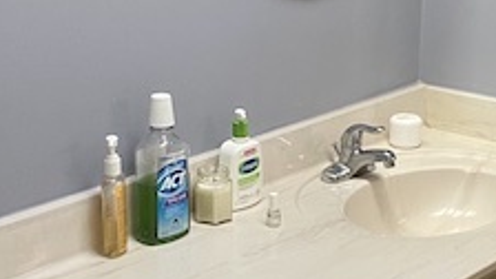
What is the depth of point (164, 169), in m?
1.684
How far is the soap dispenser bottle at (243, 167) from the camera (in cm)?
183.4
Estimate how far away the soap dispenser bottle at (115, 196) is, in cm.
162.2
